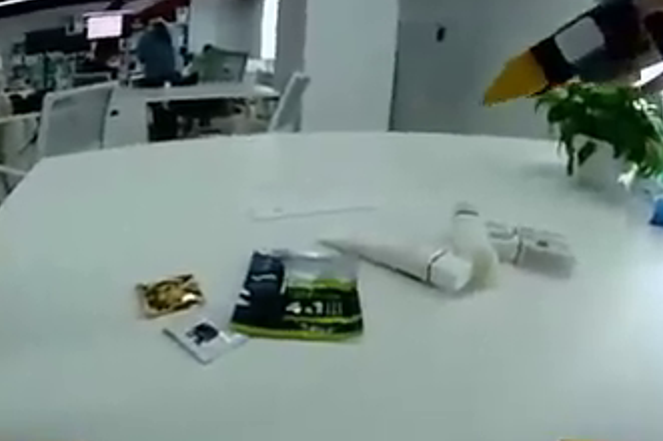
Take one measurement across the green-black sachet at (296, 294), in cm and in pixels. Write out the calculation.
Actual size ≈ 11.8 cm
Edge pixels: (239, 294), (359, 294)
Size in the image = 359 - 239 = 120 px
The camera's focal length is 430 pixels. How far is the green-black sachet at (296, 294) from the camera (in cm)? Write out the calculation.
Depth = focal length · actual size / size in the image = 430 · 11.8 / 120 = 42.3 cm
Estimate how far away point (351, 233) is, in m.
0.556
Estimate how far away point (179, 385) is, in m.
0.296
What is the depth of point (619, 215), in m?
0.757
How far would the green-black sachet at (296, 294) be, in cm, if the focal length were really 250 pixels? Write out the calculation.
Depth = focal length · actual size / size in the image = 250 · 11.8 / 120 = 24.6 cm
